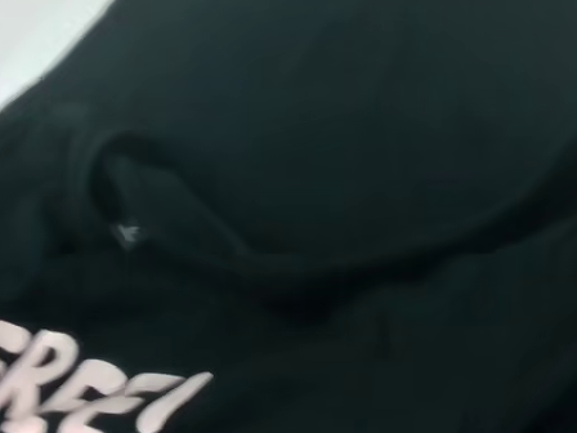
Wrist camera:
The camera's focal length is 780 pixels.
### Which is the far one, the spot at (173,21) or the spot at (444,183)? Tell me briefly.
The spot at (173,21) is deeper.

### how far away is the spot at (71,4) from the camera in this shot
A rough figure will do. Tell me briefly.
About 74 centimeters.

### Tell me how far into the scene the spot at (85,47) sits, measured from the camera. A rough figure will do. Tell me briefly.
That's 61 centimeters.

### Which of the spot at (54,92) or the spot at (447,68) is the shorter distance from the camera? Tell me briefly.
That's the spot at (447,68).

### i need the depth for the spot at (465,148)
A rough figure will do. Tell me briefly.
Estimated at 34 centimeters.

### What's the length of the vector from the spot at (447,68) to the spot at (173,21)? A rough figure will do. Tell me briefly.
That's roughly 25 centimeters.

